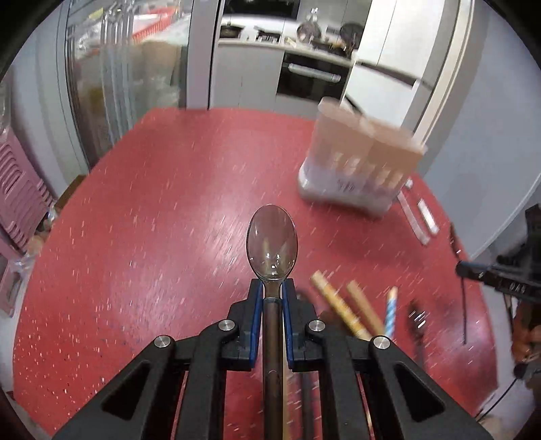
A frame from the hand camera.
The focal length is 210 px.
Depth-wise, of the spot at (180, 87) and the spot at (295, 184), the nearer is the spot at (295, 184).
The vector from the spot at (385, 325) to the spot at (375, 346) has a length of 17.3 cm.
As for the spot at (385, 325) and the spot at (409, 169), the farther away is the spot at (409, 169).
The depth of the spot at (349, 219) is 29.7 cm.
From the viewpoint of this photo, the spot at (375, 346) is 6.3 cm away.
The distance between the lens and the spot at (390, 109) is 61.0 cm.
